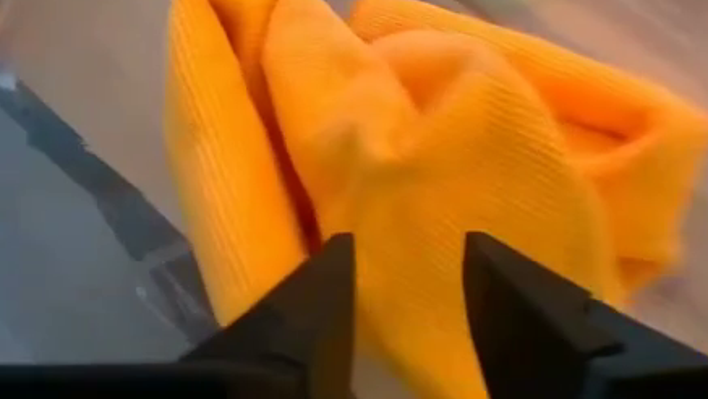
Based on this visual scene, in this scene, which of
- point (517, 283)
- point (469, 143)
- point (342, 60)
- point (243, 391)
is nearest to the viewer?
point (243, 391)

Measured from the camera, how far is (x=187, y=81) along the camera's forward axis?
0.142m

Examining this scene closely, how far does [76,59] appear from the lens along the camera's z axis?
303 mm

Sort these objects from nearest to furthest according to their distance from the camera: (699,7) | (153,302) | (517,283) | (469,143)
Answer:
1. (517,283)
2. (469,143)
3. (699,7)
4. (153,302)

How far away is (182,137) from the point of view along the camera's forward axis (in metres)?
0.143

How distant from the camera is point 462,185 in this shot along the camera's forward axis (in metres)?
0.126

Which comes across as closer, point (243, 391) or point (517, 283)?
point (243, 391)

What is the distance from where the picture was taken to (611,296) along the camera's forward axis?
0.136m

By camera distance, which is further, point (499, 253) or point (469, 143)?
point (469, 143)

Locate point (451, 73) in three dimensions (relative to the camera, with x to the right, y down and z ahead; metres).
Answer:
(0.025, -0.032, 0.130)

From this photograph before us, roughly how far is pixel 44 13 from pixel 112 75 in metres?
0.060

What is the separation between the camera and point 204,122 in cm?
14.0

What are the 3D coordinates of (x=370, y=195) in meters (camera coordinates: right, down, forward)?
(0.004, -0.001, 0.129)

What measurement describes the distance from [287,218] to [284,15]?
6.2cm

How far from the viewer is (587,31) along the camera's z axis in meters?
0.229

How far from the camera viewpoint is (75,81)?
305mm

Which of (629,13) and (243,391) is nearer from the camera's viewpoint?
(243,391)

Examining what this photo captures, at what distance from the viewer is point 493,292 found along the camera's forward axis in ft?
0.286

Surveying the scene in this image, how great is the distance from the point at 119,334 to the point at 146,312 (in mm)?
24

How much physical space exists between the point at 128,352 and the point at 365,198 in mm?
242

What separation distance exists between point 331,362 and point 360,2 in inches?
7.50

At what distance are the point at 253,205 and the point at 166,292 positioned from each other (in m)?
0.191

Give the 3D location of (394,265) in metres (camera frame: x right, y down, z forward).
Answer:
(0.010, 0.016, 0.132)
